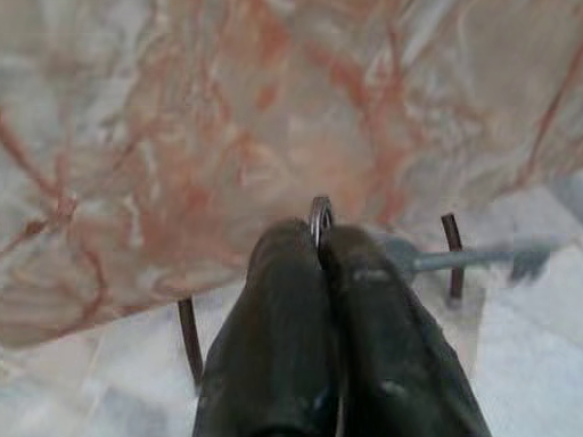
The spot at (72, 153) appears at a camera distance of 0.396m.
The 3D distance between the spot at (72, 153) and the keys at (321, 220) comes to 0.362m.
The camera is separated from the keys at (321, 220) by 0.097m.
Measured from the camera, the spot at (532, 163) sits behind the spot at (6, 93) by 0.334m.
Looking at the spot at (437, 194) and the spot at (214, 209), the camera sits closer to the spot at (214, 209).
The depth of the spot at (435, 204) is 0.655m.
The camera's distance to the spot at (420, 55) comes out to 0.454m.
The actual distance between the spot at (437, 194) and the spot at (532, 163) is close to 0.163m.
